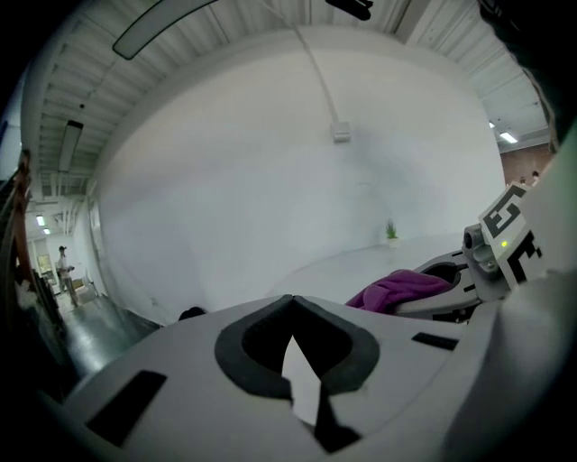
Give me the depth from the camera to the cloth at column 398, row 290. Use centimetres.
About 12.3 cm
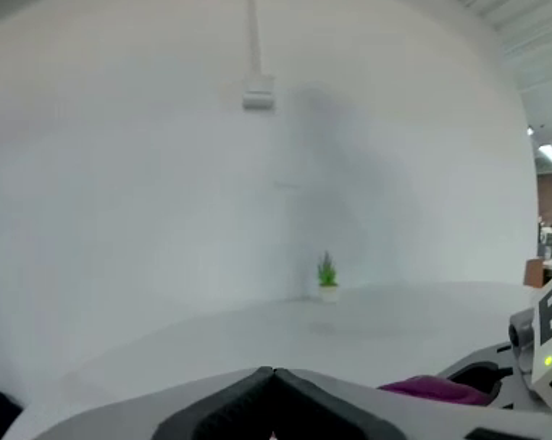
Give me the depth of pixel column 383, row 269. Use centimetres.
About 66.2 cm
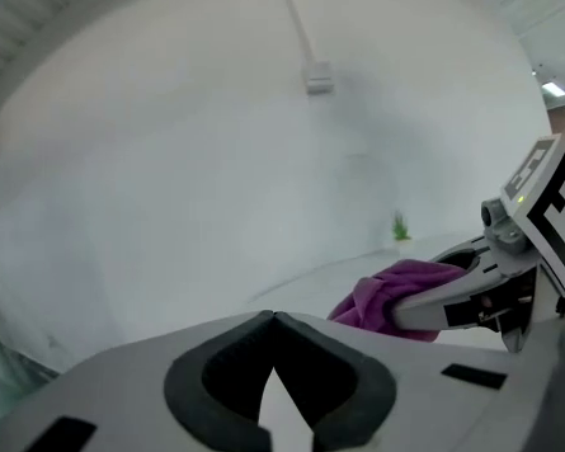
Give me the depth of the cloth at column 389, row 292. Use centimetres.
About 16.1 cm
